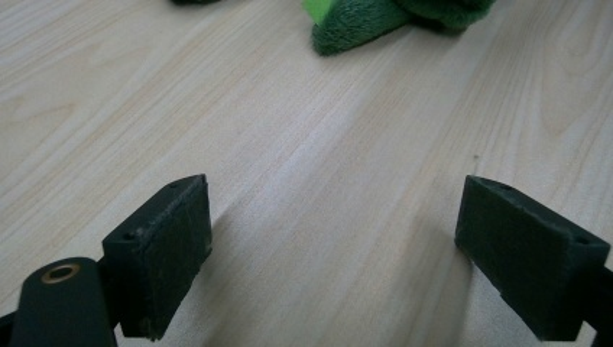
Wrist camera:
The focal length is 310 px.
what is distance of the spot at pixel [482, 94] to the camera
(in inches)
5.2 inches
Looking at this photo, what's the depth of the spot at pixel [317, 165] (inches)?
4.6 inches
Work out how far the spot at pixel [526, 284] is from the camera's viewpoint. (in inches)
2.7 inches
Range to the spot at pixel [70, 193] (inches)?
4.4 inches
